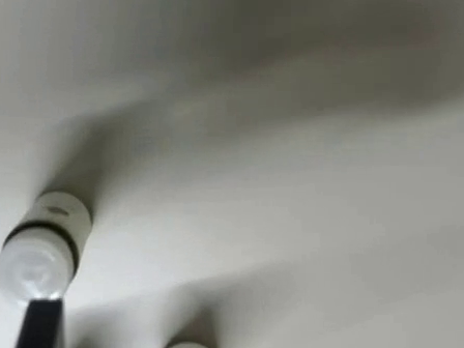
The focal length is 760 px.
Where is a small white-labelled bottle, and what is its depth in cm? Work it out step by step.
Position in the image: (39, 254)
Edge pixels: (12, 231), (78, 266)
Size in pixels = sqrt((78 - 12)^2 + (266 - 231)^2) = 75 px
True size: about 2.2 cm
Distance from the camera = focal length * true size / size in pixels = 760 * 2.2 / 75 = 22.3 cm
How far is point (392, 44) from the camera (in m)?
0.27
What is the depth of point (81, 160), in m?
0.28
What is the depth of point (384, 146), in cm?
28.3
